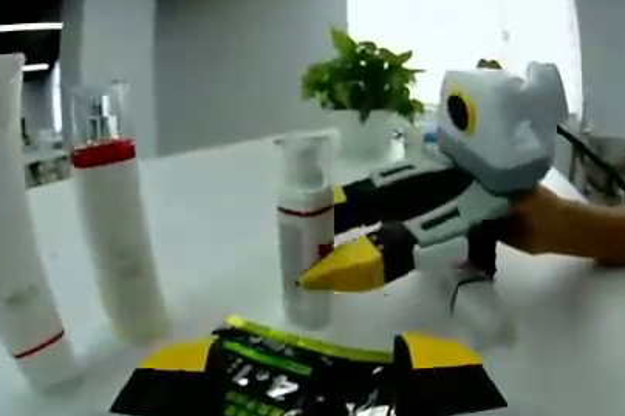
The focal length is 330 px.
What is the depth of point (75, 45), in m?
2.14
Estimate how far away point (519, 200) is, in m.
0.19
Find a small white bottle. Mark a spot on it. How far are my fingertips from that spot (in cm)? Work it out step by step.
Where the fingertips would meet: at (295, 316), depth ≈ 12.4 cm
Small white bottle: at (303, 194), depth ≈ 18.3 cm
Ahead = object depth − fingertip depth = 18.3 − 12.4 = 5.9 cm
Right of the fingertips ≈ 0.4 cm
Down from the fingertips ≈ -4.8 cm
Straight-line distance = √(ahead² + right² + down²) = √(5.9² + 0.4² + (-4.8)²) = 7.6 cm
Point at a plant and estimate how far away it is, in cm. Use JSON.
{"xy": [368, 78], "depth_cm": 89.7}
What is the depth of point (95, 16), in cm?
207.7
